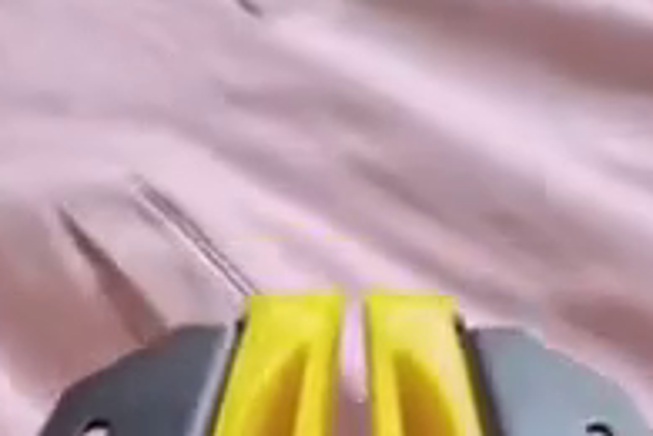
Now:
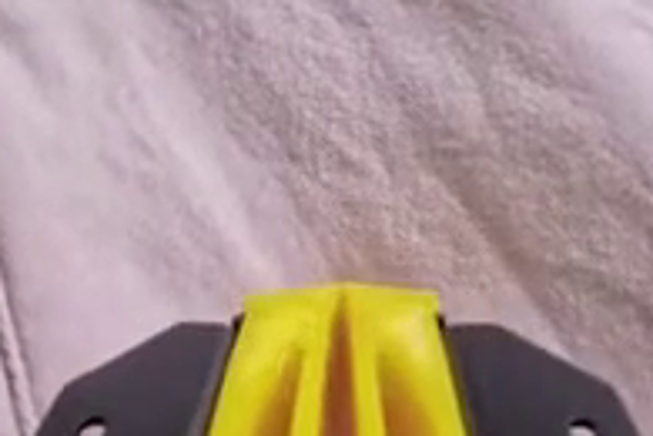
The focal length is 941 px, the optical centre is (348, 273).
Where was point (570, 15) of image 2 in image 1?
[413, 114]
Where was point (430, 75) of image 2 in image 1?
[354, 148]
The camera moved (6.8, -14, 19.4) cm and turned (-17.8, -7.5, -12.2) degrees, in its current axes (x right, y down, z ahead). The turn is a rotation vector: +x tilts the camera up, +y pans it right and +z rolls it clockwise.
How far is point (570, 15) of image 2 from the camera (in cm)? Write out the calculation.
Same point in image 1: (413, 114)
Lens distortion: too large to triangulate
Depth by eye: about 22.3 cm
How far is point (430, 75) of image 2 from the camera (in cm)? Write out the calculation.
Same point in image 1: (354, 148)
Lens distortion: small
With the camera's turn undone = (354, 148) rotated by (17.8, 7.5, 12.2) degrees = (548, -156)
Parallax in y = -156 - 75 = -231 px
Pixels from centre = -156 - 273 = -429 px
Depth = (focal length * move down - pixels from centre * move ahead) / parallax = (941 * (-14) - (-429) * 19.4) / (-231) = (-13174 - (-8322.6)) / (-231) = -4851.4 / (-231) = 21.0 cm
